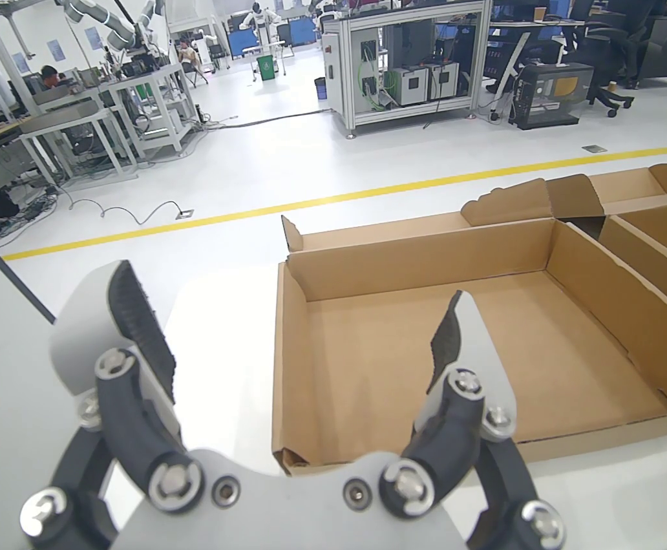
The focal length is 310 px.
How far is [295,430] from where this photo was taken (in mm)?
219

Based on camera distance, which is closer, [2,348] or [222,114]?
[2,348]

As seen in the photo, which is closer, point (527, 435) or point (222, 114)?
point (527, 435)

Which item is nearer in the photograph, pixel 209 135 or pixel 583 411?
pixel 583 411

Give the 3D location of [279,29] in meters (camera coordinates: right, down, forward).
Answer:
(-0.995, -4.651, 5.631)

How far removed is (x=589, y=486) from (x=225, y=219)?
2.171 meters

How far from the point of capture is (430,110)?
2.987 meters

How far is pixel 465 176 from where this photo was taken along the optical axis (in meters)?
2.209

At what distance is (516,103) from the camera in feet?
9.020

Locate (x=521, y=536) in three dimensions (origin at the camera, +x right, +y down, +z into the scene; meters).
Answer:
(0.038, 0.052, 0.062)

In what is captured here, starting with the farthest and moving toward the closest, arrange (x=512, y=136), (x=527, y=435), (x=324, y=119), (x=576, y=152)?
(x=324, y=119), (x=512, y=136), (x=576, y=152), (x=527, y=435)

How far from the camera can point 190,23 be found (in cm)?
446.1

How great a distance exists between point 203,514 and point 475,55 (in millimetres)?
3620

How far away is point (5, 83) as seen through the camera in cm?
267.5

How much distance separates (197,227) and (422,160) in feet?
5.752

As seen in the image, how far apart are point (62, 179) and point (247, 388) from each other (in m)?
4.435

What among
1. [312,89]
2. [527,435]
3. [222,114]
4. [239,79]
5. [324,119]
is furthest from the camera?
[239,79]

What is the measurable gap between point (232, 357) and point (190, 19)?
20.087ft

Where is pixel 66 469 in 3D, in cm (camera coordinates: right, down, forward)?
(-6.1, 4.5, 6.0)

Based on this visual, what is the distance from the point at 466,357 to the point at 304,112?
424.0 cm

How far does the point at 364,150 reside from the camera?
273.0cm

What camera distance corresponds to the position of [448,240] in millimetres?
377

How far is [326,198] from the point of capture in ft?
7.186
